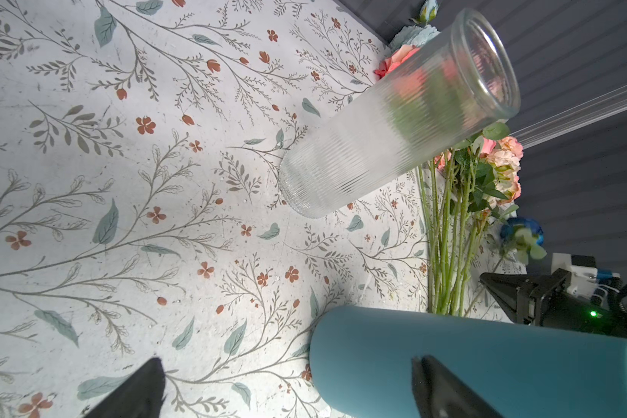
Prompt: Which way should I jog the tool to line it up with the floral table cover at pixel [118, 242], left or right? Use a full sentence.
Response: Aligning the TCP with the floral table cover at pixel [118, 242] requires a shift to the left.

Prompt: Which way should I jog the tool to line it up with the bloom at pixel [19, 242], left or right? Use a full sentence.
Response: Aligning the TCP with the bloom at pixel [19, 242] requires a shift to the left.

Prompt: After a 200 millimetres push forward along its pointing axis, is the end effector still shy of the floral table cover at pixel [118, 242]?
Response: No

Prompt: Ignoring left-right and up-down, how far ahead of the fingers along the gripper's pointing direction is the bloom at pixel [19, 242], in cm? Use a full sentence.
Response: The approach-axis offset between the TCP and the bloom at pixel [19, 242] is 9.4 centimetres.

